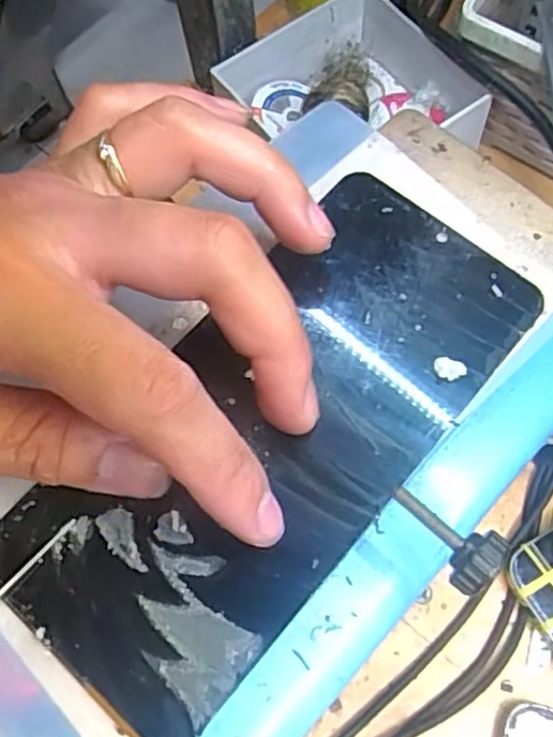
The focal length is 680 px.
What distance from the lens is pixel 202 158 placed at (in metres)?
0.17

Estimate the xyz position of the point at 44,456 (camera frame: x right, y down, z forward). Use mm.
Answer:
(-55, 21, 164)

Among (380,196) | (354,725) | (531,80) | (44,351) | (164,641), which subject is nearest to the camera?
(44,351)

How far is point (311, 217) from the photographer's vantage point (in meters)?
0.18

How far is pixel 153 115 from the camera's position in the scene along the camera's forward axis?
16.8 centimetres

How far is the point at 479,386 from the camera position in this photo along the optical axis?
18.1 cm

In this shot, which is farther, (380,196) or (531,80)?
(531,80)

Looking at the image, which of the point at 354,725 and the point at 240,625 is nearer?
the point at 240,625

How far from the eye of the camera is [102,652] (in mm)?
164

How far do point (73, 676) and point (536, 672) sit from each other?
0.20 m

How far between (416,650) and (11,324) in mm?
221

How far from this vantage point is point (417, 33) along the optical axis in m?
0.34

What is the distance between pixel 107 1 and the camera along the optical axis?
133.5 centimetres

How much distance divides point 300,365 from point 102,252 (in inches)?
2.10

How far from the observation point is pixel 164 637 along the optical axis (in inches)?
6.48

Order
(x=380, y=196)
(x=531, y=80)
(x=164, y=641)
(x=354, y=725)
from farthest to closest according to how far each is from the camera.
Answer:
(x=531, y=80), (x=354, y=725), (x=380, y=196), (x=164, y=641)

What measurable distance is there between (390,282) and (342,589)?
99 mm

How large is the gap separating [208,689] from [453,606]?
160 mm

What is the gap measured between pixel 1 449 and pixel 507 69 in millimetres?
275

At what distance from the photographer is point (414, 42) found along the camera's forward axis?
35.1 centimetres

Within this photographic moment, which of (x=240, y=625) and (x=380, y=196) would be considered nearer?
(x=240, y=625)

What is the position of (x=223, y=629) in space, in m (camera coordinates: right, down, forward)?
(-0.013, 0.063, 0.164)

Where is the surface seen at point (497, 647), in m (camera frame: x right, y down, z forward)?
(0.093, 0.117, 0.281)
